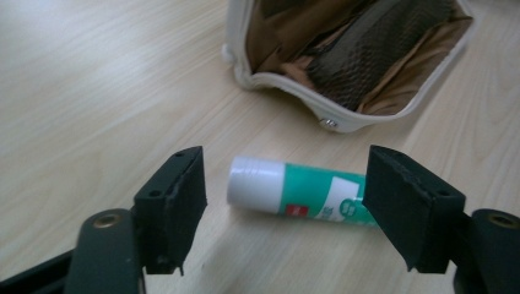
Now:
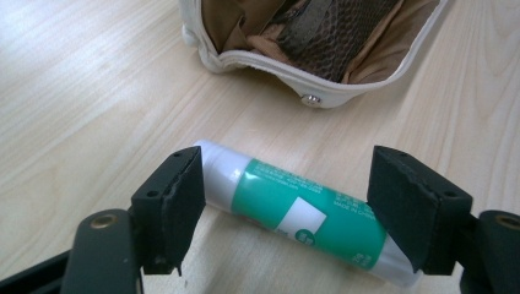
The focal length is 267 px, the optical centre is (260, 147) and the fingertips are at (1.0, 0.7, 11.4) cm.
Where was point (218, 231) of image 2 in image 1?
[235, 226]
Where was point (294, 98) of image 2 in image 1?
[313, 120]
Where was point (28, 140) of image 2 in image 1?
[79, 125]
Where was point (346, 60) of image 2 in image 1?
[362, 93]
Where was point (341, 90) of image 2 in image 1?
[356, 118]
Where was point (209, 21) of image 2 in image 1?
[250, 46]
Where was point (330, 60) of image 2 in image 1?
[349, 92]
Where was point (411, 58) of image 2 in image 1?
[419, 99]
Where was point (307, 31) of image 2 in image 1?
[332, 65]
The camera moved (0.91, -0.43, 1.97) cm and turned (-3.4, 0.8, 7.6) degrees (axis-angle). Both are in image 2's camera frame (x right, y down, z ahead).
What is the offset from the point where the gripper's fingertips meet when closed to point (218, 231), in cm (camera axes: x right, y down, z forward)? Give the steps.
Match in image 1: (235, 226)
Lens distortion: small
With the camera's turn undone = (235, 226) rotated by (3.4, -0.8, -7.6) degrees = (241, 212)
Disparity in x = 241 − 218 = 23 px
Pixels from centre = 241 − 260 = -19 px
Depth = (focal length × move right − pixels from centre × move ahead) ÷ disparity = (267 × 0.91 − (-19) × 1.97) ÷ 23 = (242.97 − (-37.43)) ÷ 23 = 280.4 ÷ 23 = 12.2 cm
Right of the camera = (x − centre x) × depth ÷ focal length = (218 − 260) × 12.2 ÷ 267 = -1.9 cm
Down from the camera = (y − centre y) × depth ÷ focal length = (231 − 147) × 12.2 ÷ 267 = 3.8 cm
From the fingertips = (right, down, depth) − fingertips = (-1.9, 3.8, 12.2) − (1.0, 0.7, 11.4) = (-2.9, 3.1, 0.8) cm
Is that point where the fingertips would close? no
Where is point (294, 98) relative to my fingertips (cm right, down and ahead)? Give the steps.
Match in image 1: (313, 120)
Lens distortion: small
With the camera's turn undone = (313, 120) rotated by (3.4, -0.8, -7.6) degrees = (304, 97)
Disparity in x = 304 − 294 = 10 px
Pixels from centre = 304 − 260 = 44 px
Depth = (focal length × move right − pixels from centre × move ahead) ÷ disparity = (267 × 0.91 − 44 × 1.97) ÷ 10 = (242.97 − 86.68) ÷ 10 = 156.29 ÷ 10 = 15.6 cm
Right of the camera = (x − centre x) × depth ÷ focal length = (294 − 260) × 15.6 ÷ 267 = 2.0 cm
Down from the camera = (y − centre y) × depth ÷ focal length = (98 − 147) × 15.6 ÷ 267 = -2.9 cm
From the fingertips = (right, down, depth) − fingertips = (2.0, -2.9, 15.6) − (1.0, 0.7, 11.4) = (1.0, -3.6, 4.2) cm
Is that point where the fingertips would close? no
